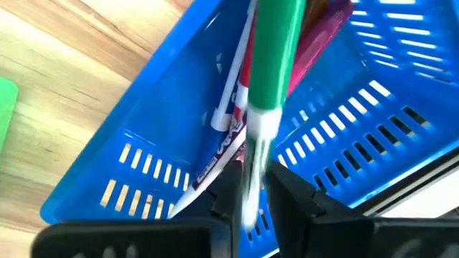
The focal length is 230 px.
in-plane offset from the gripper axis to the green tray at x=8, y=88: Left by 117 millimetres, up by 35 millimetres.
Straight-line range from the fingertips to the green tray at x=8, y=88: 123 millimetres.
